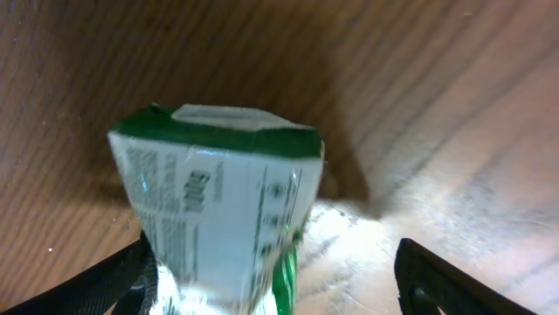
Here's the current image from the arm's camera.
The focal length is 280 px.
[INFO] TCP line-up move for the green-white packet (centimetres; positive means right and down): [-1.3, -4.2]
